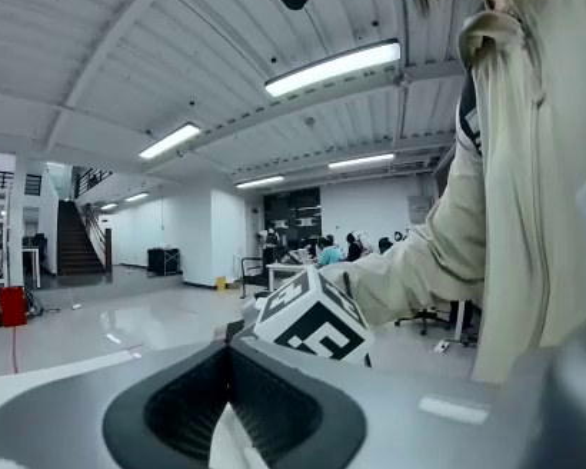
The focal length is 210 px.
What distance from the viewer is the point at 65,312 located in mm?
1895

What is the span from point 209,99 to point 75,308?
360.4 centimetres

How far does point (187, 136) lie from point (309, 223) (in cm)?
315.2

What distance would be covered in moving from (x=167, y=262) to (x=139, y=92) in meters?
3.70

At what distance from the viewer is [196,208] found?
4340mm

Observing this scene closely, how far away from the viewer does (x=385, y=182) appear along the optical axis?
485.4cm

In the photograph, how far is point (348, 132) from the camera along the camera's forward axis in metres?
3.51

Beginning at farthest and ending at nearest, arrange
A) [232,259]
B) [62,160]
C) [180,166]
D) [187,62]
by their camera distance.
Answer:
[232,259]
[180,166]
[62,160]
[187,62]

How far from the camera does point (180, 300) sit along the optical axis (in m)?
3.33

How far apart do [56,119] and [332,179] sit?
194.32 inches

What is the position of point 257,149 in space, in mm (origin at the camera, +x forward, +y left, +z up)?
(3809, 594, 1576)

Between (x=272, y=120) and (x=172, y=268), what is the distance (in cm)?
387.4

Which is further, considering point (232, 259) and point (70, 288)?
point (232, 259)

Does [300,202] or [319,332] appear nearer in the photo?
[319,332]

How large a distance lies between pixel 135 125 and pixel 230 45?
1.86 meters

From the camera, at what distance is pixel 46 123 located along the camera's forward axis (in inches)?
57.64

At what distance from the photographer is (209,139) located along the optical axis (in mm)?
3019

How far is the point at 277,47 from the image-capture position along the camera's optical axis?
1679 mm

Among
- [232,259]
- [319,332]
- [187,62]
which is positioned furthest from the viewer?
[232,259]

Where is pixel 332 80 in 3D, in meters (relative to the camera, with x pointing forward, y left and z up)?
(2.258, -0.530, 1.744)

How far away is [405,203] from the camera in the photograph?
15.743 ft

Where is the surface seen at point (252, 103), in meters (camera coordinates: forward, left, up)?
(2.512, 0.447, 1.689)

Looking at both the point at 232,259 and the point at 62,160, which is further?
the point at 232,259
